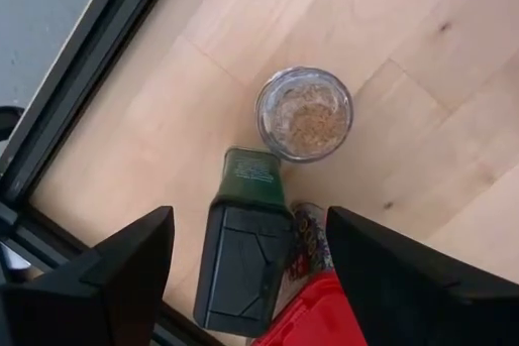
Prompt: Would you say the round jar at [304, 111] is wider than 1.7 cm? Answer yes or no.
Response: yes

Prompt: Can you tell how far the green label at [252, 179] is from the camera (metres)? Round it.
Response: I'd say 0.14 m.

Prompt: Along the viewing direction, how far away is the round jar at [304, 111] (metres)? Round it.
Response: Roughly 0.12 m.

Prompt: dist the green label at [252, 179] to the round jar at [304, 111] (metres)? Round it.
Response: Looks like 0.04 m.

